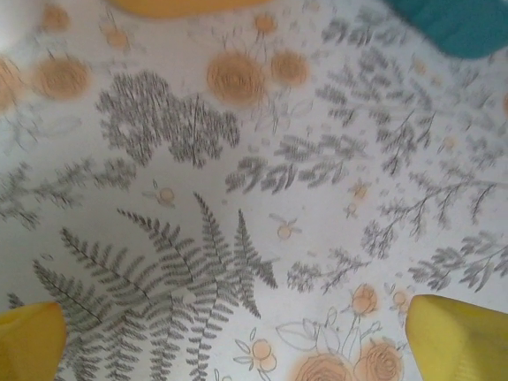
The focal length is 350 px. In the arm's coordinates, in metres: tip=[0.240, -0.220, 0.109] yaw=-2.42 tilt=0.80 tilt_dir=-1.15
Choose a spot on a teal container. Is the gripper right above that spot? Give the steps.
Teal container: at (461, 12)
Where the gripper would land: (180, 308)
Offset right in the picture ≈ 0.191 m
Offset up in the picture ≈ 0.202 m
Picture right, in the arm's axes = (cos(yaw), sin(yaw)) = (cos(-2.42), sin(-2.42)) = (-0.751, -0.661)
Picture up, in the arm's axes = (-sin(yaw), cos(yaw)) = (0.661, -0.751)
Move = offset right × picture right + offset up × picture up = 0.191 × (-0.751, -0.661) + 0.202 × (0.661, -0.751) = (-0.010, -0.278) m
Goal = tip + move = (0.240, -0.220) + (-0.010, -0.278) = (0.230, -0.498) m
Length of the move = √((-0.010)² + (-0.278)²) = 0.278 m
Lined up (within 0.02 m)? 0.278 ≥ 0.02, so no
